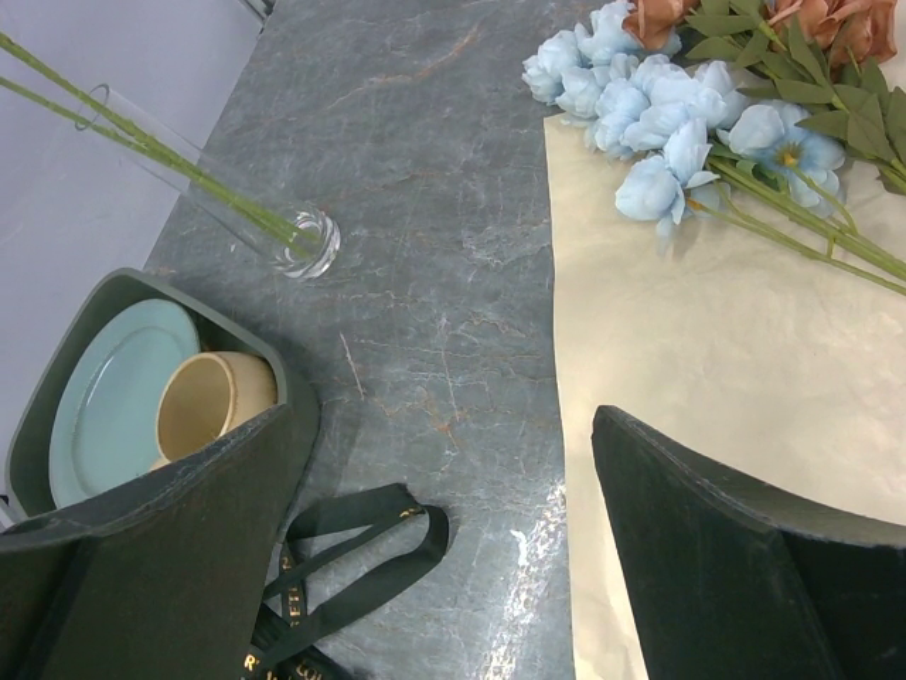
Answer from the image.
### Pushing the light blue bloom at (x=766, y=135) in a straight line until it touches the vase: which way does the light blue bloom travel in the camera's view, right or left?
Left.

### If the picture were rotated 90 degrees to the left, would the vase sit below or above the light blue bloom?
Below.

